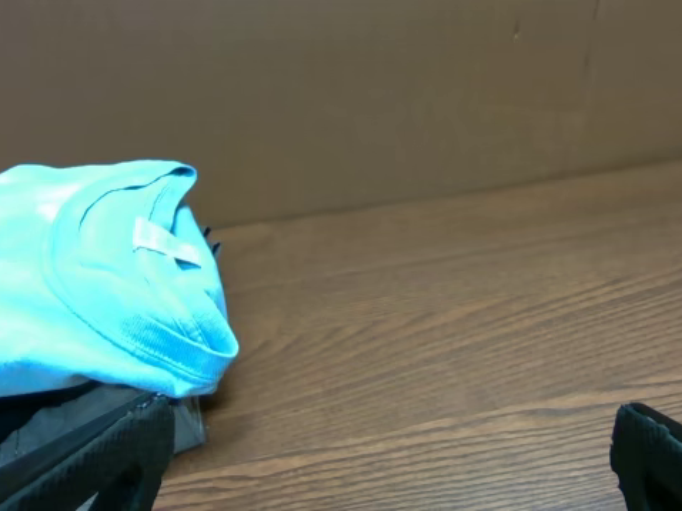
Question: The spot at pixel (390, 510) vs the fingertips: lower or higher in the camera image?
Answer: Lower.

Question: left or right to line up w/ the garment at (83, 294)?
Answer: Left.

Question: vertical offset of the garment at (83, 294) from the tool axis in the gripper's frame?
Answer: Down: 0.061 metres.

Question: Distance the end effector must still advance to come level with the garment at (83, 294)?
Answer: 0.150 metres.

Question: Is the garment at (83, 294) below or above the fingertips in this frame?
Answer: Above.

